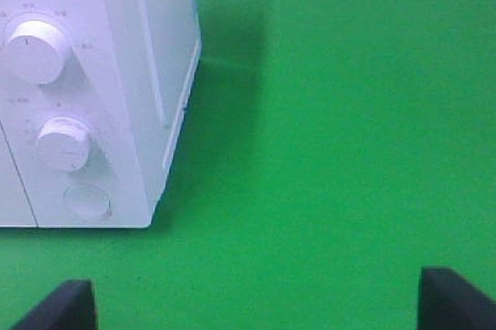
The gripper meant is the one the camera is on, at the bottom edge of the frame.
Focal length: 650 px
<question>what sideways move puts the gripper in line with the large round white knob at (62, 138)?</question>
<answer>Left by 11.9cm.</answer>
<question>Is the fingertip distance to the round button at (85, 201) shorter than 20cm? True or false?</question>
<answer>False.</answer>
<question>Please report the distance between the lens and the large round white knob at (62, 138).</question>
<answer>44.3cm.</answer>
